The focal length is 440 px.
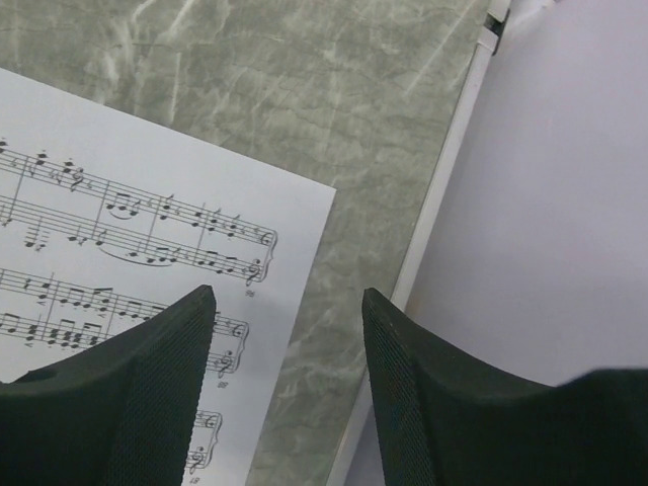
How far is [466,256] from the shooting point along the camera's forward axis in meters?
0.235

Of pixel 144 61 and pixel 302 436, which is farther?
pixel 302 436

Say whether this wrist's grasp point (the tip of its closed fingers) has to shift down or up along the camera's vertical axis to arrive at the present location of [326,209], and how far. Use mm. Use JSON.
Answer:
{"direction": "up", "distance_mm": 33}

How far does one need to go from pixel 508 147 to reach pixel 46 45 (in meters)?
0.216

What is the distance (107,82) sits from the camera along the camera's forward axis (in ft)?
0.515

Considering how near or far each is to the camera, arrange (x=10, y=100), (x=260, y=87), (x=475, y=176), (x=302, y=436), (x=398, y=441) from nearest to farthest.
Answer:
1. (x=398, y=441)
2. (x=10, y=100)
3. (x=260, y=87)
4. (x=302, y=436)
5. (x=475, y=176)

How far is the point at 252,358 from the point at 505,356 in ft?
0.369

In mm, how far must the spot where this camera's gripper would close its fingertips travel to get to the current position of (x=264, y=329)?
49

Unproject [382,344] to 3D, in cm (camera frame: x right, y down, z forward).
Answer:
(1.4, 2.4, 10.7)

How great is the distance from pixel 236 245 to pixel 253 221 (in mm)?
13

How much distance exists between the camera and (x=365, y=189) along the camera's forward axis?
205 millimetres

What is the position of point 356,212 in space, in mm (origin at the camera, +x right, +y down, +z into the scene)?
(15, -14, 205)

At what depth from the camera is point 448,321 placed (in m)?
0.232

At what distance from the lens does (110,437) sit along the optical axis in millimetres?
69

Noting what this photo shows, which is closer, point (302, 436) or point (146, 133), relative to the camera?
point (146, 133)

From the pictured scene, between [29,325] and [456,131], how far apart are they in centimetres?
21.4

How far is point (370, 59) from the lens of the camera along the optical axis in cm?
19.9

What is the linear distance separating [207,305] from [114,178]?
6.6 cm

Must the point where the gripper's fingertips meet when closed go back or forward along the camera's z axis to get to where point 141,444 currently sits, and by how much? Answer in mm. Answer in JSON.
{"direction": "back", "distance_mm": 67}

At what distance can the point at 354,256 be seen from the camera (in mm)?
206

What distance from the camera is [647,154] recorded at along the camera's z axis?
0.177m

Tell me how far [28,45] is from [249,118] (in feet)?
0.267

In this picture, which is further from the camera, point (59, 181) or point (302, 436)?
point (302, 436)

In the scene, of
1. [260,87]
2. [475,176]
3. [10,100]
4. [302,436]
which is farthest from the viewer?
[475,176]

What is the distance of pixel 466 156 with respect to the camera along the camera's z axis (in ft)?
0.806

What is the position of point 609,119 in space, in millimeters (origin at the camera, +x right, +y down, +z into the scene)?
(123, -53, 195)

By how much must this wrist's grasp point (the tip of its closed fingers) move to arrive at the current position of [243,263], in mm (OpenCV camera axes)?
(-21, -9, 36)
